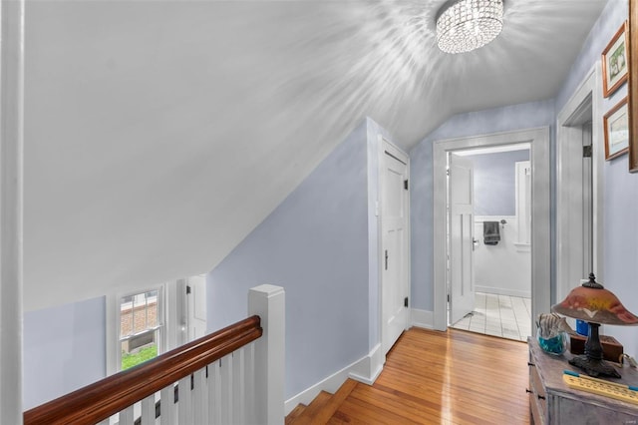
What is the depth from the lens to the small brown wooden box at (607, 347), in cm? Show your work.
Edge pixels: (569, 340), (623, 351)
Physical span across the line of sight ≈ 21.9 cm
Span in pixels = √((623 − 569)² + (351 − 340)²) = 55 px
Focal length ≈ 300 px
Depth = focal length × physical span / span in pixels = 300 × 21.9 / 55 = 119.5 cm
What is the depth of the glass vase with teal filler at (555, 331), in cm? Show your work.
Edge pixels: (555, 313), (555, 355)
Physical span across the line of sight ≈ 18.0 cm
Span in pixels = 355 − 313 = 42 px
Depth = focal length × physical span / span in pixels = 300 × 18.0 / 42 = 128.6 cm
